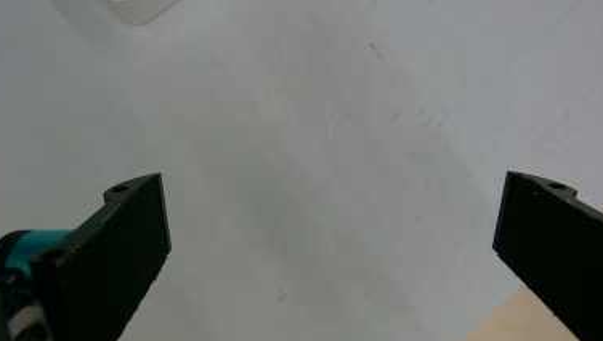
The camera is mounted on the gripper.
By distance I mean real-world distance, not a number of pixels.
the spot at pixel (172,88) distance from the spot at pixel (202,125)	2.6 centimetres.
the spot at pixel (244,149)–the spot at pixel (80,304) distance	14.3 centimetres.
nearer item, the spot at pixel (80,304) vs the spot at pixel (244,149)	The spot at pixel (80,304).
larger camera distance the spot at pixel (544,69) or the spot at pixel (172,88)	The spot at pixel (544,69).
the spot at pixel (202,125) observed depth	19.4 centimetres.
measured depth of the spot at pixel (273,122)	20.1 centimetres.
